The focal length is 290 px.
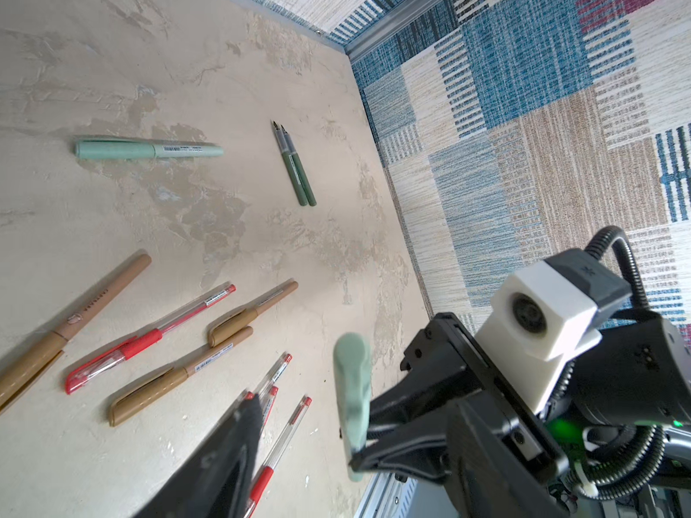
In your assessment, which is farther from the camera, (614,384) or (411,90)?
(411,90)

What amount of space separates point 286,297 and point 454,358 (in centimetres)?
26.4

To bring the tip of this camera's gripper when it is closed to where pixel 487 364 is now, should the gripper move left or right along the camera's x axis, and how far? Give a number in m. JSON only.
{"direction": "right", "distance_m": 0.088}

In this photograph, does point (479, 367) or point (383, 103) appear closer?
point (479, 367)

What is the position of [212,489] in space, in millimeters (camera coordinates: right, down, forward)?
(-31, 50, 69)

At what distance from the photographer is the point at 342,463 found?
0.425 meters

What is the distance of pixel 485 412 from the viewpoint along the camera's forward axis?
15.4cm

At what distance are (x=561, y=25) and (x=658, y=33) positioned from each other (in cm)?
14.7

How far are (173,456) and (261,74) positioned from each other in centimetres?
46.1

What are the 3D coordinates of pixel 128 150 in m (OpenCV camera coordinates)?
(-0.197, -0.092, 0.265)

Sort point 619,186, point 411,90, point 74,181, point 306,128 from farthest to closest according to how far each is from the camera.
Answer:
point 411,90
point 619,186
point 306,128
point 74,181

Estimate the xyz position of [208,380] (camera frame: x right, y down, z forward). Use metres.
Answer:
(-0.136, 0.113, 0.298)

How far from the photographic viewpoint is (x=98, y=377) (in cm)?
23.1

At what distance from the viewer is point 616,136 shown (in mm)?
535

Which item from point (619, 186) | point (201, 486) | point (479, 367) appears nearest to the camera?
point (201, 486)

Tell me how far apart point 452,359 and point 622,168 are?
0.637 metres

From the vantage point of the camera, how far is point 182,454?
0.878 ft

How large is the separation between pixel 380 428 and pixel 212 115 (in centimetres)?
36.6

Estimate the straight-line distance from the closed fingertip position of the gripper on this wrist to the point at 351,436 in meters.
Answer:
0.039

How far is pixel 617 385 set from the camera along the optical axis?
0.577 feet

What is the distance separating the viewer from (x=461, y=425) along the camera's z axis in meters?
0.084

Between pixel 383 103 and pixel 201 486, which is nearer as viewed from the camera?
pixel 201 486

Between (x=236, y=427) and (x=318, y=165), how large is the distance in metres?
0.476

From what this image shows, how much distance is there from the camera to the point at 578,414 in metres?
0.202

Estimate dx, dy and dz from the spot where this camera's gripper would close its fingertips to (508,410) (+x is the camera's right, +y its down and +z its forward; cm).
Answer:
(8.9, 3.0, 6.5)

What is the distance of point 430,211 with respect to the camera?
0.765 meters

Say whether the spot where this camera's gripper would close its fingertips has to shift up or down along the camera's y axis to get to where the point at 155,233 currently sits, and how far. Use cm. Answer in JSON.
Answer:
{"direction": "up", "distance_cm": 7.1}
